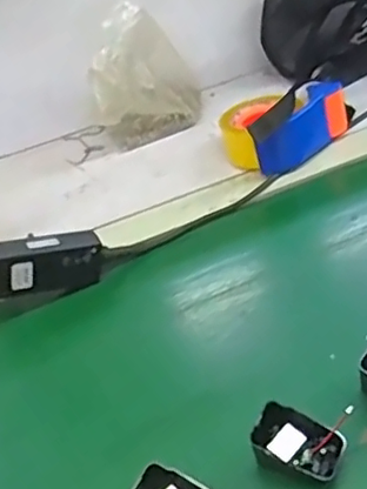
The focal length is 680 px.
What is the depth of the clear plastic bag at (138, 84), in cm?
87.0
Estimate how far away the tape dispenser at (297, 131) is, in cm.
84.2
